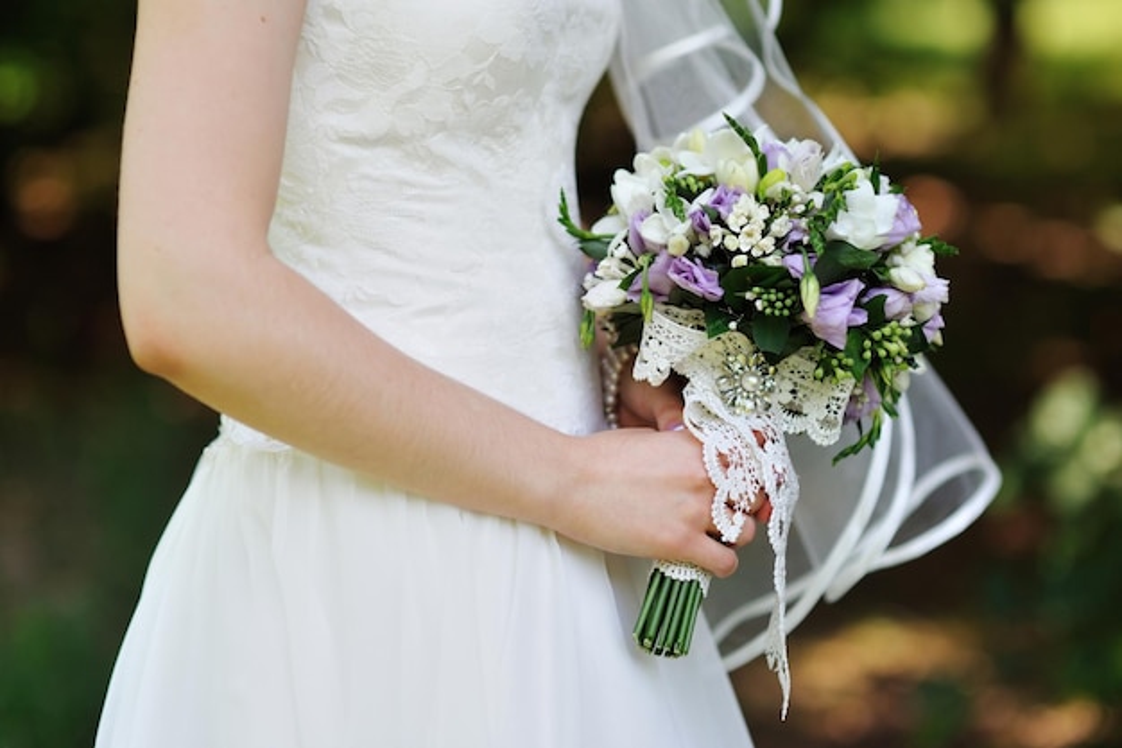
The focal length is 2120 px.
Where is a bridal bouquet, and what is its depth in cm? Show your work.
Position in the image: (759, 318)
Edge pixels: (683, 652), (775, 140)
Apparent size = sqrt((775 - 683)^2 + (652 - 140)^2) = 520 px
True size ≈ 28.6 cm
Depth = focal length * true size / apparent size = 2120 * 28.6 / 520 = 116.6 cm
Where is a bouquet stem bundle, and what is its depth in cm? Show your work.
Position in the image: (667, 614)
Edge pixels: (658, 653), (676, 580)
Apparent size = sqrt((676 - 658)^2 + (653 - 580)^2) = 75 px
True size ≈ 4.2 cm
Depth = focal length * true size / apparent size = 2120 * 4.2 / 75 = 118.7 cm
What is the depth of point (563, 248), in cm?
124.2
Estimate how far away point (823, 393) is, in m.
1.19
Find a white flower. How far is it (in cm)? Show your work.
Position in the image: (719, 158)
Edge pixels: (674, 144), (759, 173)
Apparent size = sqrt((759 - 674)^2 + (173 - 144)^2) = 90 px
True size ≈ 5.0 cm
Depth = focal length * true size / apparent size = 2120 * 5.0 / 90 = 117.8 cm
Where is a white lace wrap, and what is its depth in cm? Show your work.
Position in the image: (744, 433)
Edge pixels: (701, 314), (784, 709)
Apparent size = sqrt((784 - 701)^2 + (709 - 314)^2) = 404 px
True size ≈ 22.4 cm
Depth = focal length * true size / apparent size = 2120 * 22.4 / 404 = 117.5 cm
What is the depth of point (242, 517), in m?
1.15
